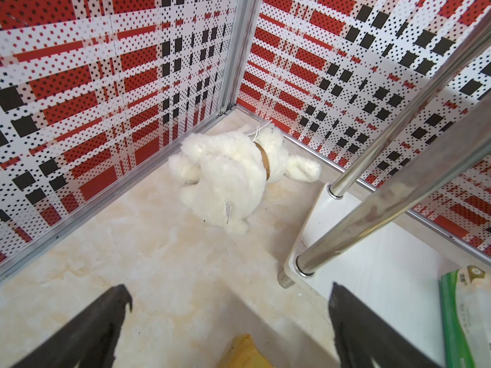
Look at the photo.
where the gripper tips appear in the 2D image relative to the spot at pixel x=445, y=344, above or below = above
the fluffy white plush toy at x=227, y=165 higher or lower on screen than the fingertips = higher
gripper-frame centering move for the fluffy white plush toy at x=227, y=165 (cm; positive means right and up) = [0.4, -3.4]
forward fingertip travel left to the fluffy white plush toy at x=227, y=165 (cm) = 21.1
